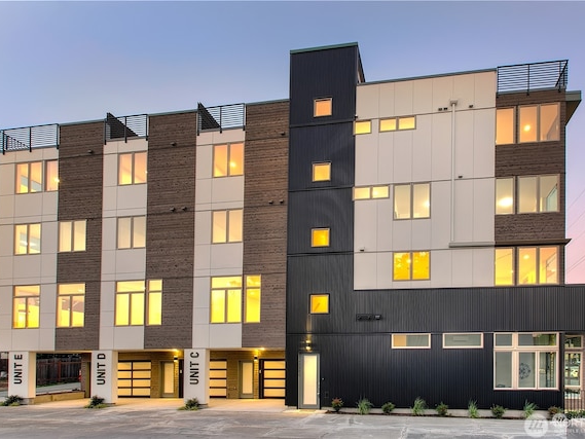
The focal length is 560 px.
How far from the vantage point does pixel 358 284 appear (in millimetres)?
23890

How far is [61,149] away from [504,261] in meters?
22.0

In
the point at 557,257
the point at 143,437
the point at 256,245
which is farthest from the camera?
the point at 256,245

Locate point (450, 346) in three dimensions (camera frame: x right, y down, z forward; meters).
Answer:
(6.34, 5.10, 22.43)

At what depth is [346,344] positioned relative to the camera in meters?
23.6

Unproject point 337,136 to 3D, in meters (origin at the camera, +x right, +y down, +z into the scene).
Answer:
(2.01, -3.69, 24.92)

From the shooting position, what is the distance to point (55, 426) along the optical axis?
21202 millimetres

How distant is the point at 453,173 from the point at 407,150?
217 centimetres

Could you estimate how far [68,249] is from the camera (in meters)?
28.4

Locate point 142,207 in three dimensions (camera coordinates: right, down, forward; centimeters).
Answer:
(-730, -60, 2743)

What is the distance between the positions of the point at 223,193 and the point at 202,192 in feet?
3.61

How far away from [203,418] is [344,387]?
5884 mm

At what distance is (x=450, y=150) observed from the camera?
23251mm

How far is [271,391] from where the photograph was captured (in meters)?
28.4

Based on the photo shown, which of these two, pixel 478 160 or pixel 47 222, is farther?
pixel 47 222

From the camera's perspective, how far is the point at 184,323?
86.1ft

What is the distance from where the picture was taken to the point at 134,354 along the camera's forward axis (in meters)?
30.5

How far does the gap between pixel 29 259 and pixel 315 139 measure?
1583 centimetres

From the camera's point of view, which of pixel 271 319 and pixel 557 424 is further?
pixel 271 319

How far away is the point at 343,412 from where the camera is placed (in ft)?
75.0

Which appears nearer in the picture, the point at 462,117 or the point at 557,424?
the point at 557,424

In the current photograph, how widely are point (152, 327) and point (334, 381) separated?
29.9 feet

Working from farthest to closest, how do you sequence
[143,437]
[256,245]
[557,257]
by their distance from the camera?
1. [256,245]
2. [557,257]
3. [143,437]
